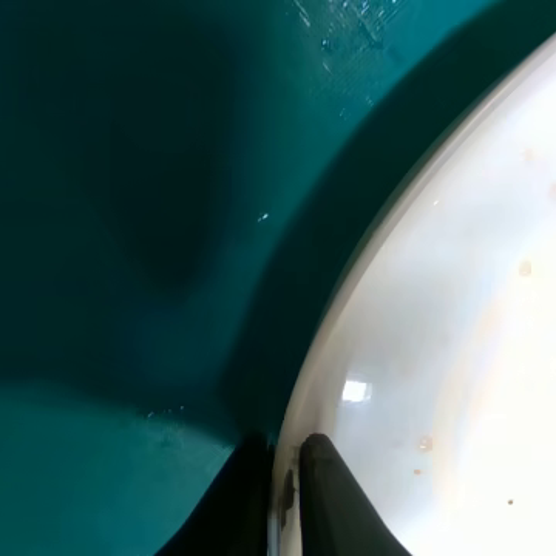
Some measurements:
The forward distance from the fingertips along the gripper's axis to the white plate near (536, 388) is 0.5 inches.
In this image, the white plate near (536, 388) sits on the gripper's right.
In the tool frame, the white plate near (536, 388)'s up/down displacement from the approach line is 0.3 inches up.
